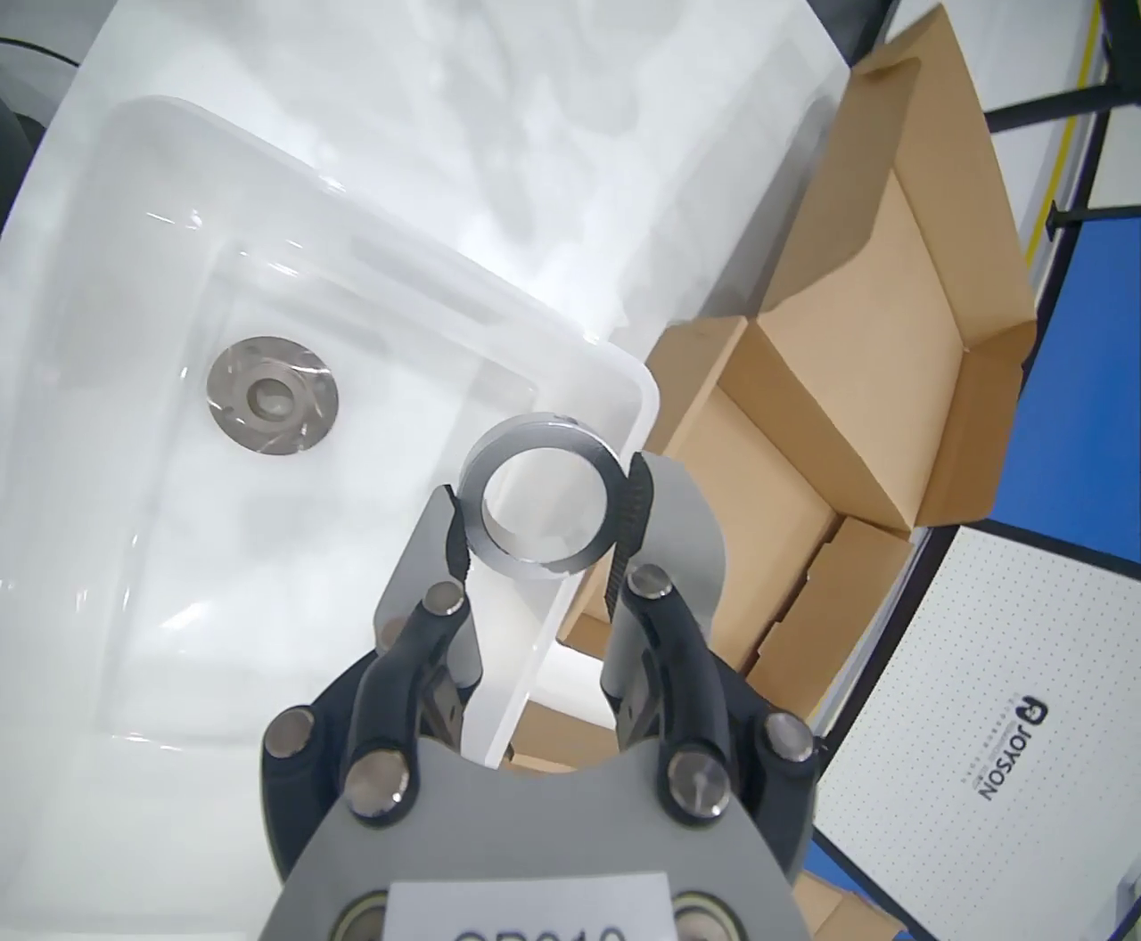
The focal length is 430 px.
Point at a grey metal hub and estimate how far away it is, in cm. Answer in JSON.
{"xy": [271, 393], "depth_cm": 19.4}
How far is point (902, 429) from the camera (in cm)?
35.3
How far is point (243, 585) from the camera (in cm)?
22.3
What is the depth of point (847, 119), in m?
0.251
